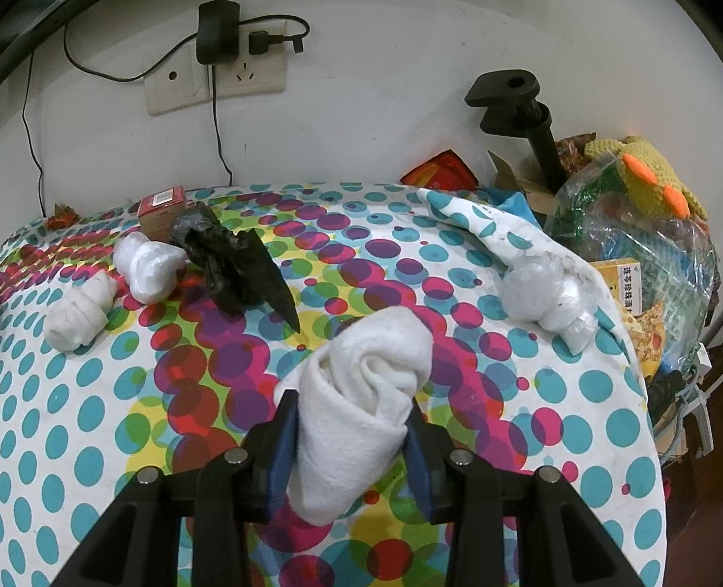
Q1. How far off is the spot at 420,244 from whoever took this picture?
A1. 25.0 cm

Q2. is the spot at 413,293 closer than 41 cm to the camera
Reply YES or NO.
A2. YES

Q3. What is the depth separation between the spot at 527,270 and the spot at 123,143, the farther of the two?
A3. 9.9 cm

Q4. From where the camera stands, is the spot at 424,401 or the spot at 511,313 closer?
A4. the spot at 424,401

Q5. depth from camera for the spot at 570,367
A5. 16.0 cm

